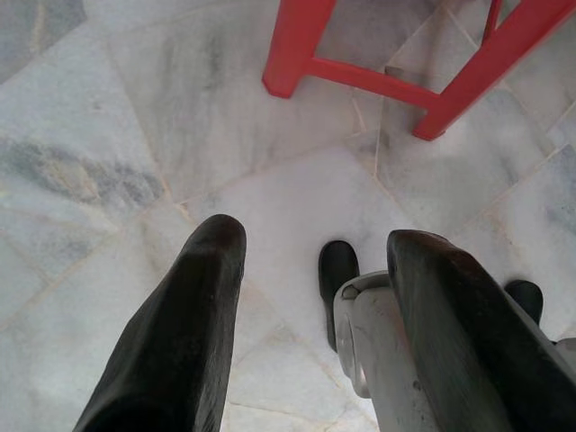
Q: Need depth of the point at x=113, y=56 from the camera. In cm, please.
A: 64.2
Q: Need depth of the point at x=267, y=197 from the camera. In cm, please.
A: 64.3
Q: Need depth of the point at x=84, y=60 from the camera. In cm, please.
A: 63.9
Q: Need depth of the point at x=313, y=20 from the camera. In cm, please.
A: 43.7
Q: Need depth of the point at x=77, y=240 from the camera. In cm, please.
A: 62.4
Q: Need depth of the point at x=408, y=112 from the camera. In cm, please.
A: 66.5
